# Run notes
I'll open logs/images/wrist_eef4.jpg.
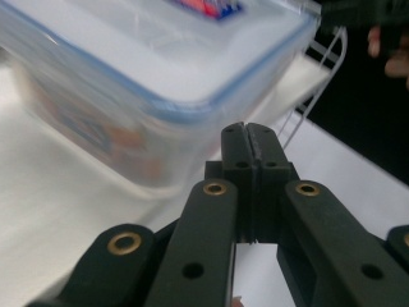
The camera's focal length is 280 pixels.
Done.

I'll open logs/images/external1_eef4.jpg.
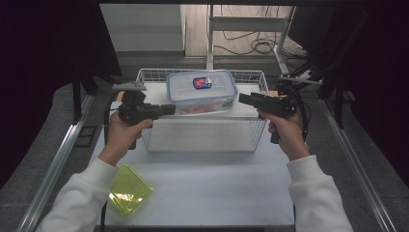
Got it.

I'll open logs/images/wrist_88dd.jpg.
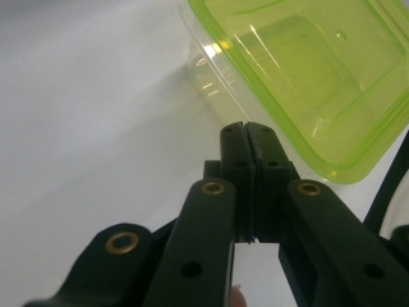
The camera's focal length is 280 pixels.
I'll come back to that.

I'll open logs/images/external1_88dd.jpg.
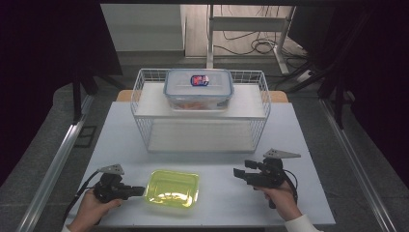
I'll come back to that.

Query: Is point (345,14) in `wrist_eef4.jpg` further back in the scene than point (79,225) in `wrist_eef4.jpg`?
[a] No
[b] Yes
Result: a
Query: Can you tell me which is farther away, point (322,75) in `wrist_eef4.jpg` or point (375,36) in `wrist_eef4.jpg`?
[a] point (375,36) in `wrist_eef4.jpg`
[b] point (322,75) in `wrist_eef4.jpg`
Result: b
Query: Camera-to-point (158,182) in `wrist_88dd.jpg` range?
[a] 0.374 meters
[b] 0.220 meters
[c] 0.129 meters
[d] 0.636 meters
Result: c
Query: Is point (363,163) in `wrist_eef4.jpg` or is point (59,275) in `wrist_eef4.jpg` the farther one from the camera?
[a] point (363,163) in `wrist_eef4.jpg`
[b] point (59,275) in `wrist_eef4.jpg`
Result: a
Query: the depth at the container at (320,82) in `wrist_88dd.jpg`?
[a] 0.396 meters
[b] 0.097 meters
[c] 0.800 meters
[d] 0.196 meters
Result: d
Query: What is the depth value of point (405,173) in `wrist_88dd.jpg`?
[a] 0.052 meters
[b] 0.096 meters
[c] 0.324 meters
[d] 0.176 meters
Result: c
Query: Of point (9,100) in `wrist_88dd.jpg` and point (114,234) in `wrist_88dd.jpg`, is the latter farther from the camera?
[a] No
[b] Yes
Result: a
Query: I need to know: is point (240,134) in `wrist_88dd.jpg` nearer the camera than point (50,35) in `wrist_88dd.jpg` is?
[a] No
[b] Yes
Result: b
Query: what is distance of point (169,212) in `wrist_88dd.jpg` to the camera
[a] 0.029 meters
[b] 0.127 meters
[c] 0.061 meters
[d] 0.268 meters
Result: b
